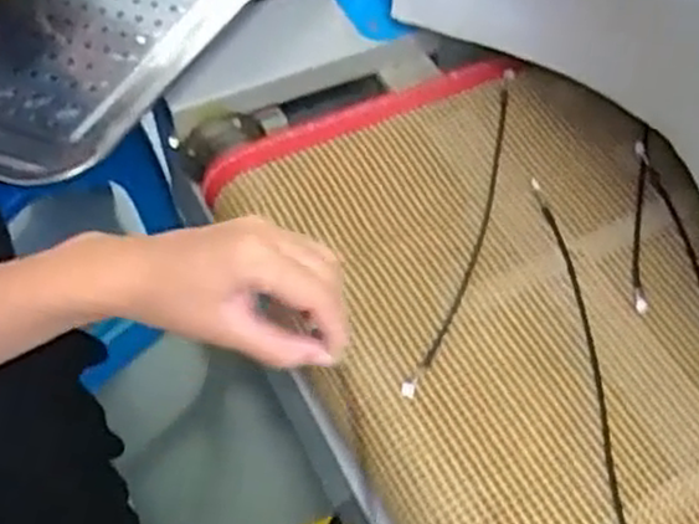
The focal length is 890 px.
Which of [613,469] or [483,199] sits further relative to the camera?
[483,199]

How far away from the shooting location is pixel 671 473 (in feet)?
1.58

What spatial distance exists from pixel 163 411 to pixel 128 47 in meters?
0.56

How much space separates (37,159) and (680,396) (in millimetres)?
427

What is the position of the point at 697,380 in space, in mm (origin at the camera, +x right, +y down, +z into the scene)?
(210, 72, 515)

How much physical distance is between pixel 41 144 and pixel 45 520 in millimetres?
288

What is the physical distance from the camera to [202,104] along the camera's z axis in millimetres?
631

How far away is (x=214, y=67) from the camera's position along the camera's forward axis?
2.101 feet

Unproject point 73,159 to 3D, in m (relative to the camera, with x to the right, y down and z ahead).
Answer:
(-0.170, -0.065, 0.584)

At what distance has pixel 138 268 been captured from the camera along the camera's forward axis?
0.42m

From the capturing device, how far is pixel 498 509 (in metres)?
0.47

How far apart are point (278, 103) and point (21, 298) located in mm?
294

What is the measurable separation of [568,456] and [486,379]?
6.5cm

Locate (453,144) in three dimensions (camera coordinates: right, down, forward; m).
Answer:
(0.074, -0.083, 0.618)

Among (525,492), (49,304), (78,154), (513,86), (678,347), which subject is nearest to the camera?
(49,304)

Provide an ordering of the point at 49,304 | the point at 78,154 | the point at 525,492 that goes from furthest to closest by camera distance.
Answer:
1. the point at 78,154
2. the point at 525,492
3. the point at 49,304

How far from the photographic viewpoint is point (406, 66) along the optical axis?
0.68 metres

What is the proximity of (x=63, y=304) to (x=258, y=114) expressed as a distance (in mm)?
277

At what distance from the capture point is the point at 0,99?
65.2 cm

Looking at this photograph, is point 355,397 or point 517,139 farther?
point 517,139

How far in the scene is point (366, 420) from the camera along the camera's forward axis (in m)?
0.51

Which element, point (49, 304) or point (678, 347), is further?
point (678, 347)

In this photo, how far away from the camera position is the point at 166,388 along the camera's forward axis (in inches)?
43.84
